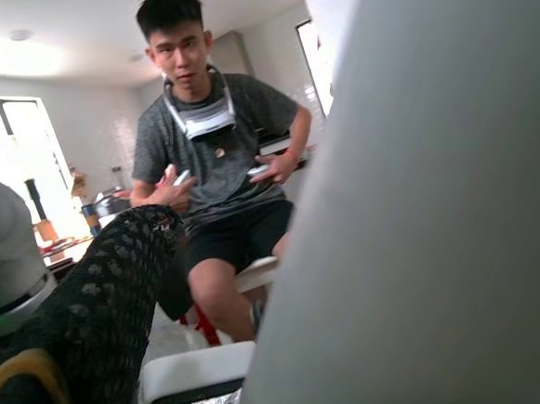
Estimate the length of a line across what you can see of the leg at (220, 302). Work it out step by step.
Physical span ≈ 9.9 cm
Edge pixels: (202, 310), (240, 294)
Apparent span = sqrt((240 - 202)^2 + (310 - 294)^2) = 41 px
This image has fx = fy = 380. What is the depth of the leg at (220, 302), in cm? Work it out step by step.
Depth = focal length * physical span / apparent span = 380 * 9.9 / 41 = 91.8 cm
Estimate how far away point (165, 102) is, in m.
1.058
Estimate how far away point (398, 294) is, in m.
0.107
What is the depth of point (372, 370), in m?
0.104
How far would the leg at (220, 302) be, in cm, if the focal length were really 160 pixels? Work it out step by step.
Depth = focal length * physical span / apparent span = 160 * 9.9 / 41 = 38.6 cm
